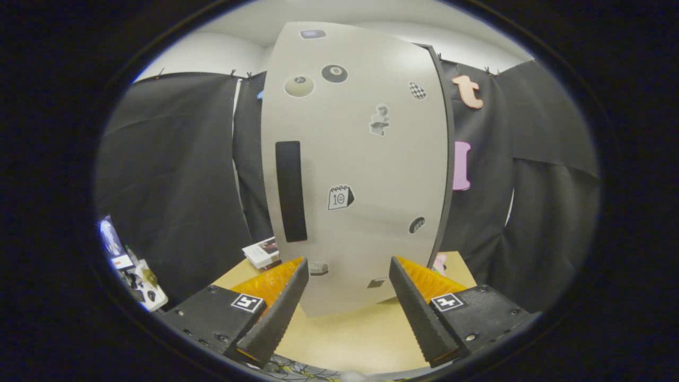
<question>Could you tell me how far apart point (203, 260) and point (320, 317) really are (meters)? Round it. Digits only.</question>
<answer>0.87</answer>
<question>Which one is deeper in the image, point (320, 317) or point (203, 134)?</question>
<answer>point (203, 134)</answer>
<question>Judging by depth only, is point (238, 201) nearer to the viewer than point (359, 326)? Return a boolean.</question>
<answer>False</answer>
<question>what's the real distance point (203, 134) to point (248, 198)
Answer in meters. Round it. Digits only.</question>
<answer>0.57</answer>
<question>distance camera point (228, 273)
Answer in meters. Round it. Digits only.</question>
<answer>0.60</answer>
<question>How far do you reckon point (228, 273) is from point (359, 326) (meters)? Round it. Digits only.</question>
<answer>0.63</answer>
